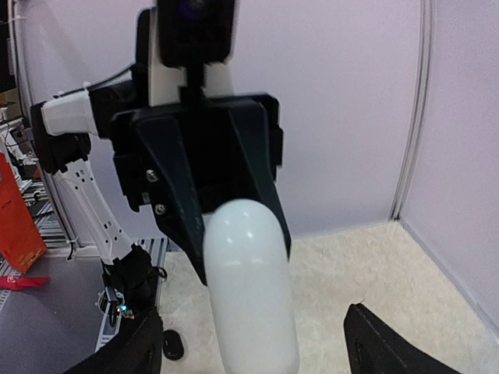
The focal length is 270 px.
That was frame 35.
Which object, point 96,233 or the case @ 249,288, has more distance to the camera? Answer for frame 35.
point 96,233
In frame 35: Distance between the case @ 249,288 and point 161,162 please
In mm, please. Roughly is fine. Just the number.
65
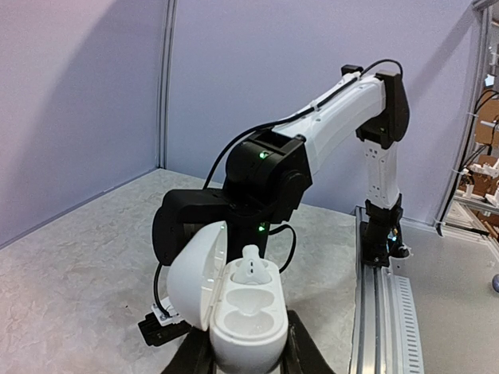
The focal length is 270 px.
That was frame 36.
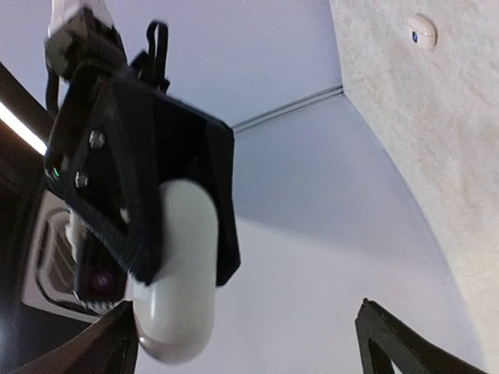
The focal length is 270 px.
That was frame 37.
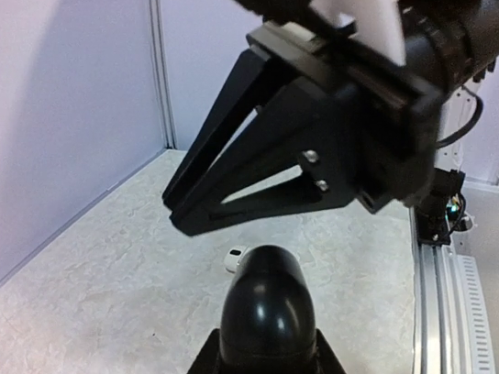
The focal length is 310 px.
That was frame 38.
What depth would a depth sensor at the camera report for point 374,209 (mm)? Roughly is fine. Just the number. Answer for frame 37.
636
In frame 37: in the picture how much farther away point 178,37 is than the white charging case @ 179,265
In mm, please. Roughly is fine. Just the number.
574
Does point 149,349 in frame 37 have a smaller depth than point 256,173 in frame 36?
yes
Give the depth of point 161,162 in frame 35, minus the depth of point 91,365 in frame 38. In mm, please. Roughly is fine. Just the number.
-245
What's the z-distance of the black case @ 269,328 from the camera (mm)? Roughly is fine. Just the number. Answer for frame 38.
63
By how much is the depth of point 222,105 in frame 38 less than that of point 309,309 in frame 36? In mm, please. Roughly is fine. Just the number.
294
